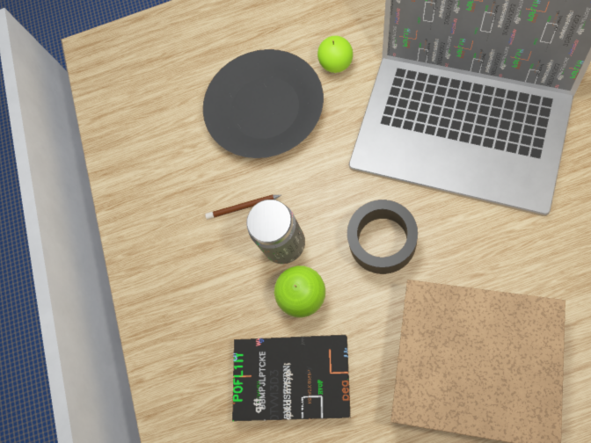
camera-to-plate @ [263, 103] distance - 98.0 cm.
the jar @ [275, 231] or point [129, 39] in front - The jar @ [275, 231].
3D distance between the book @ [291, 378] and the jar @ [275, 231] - 21.9 cm.
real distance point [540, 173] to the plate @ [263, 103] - 48.0 cm.
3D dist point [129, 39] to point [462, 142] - 65.7 cm.
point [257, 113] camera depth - 97.6 cm.
